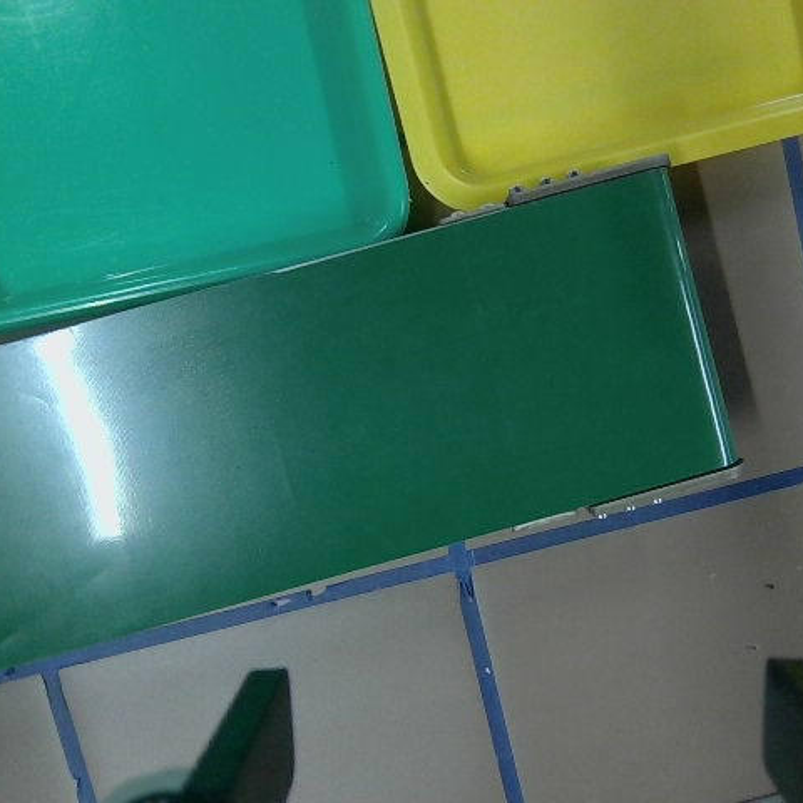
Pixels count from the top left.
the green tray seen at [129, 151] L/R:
Left.
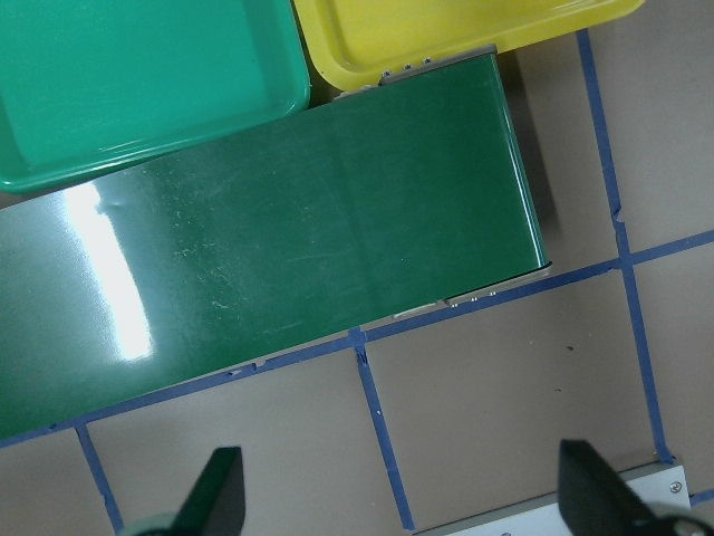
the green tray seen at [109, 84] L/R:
Left.
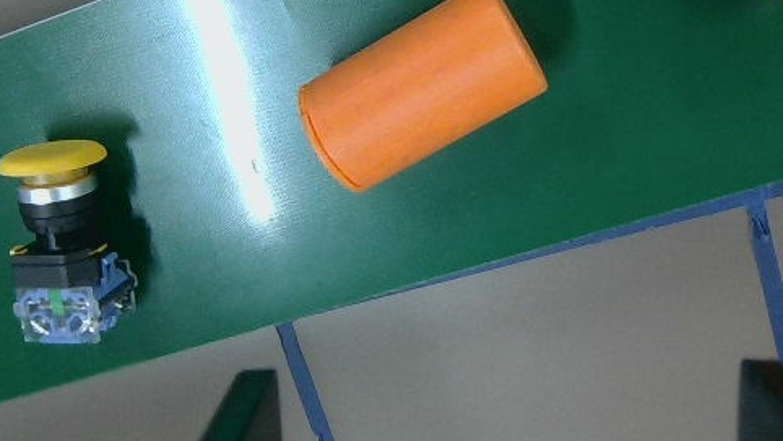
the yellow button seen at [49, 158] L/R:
Left.
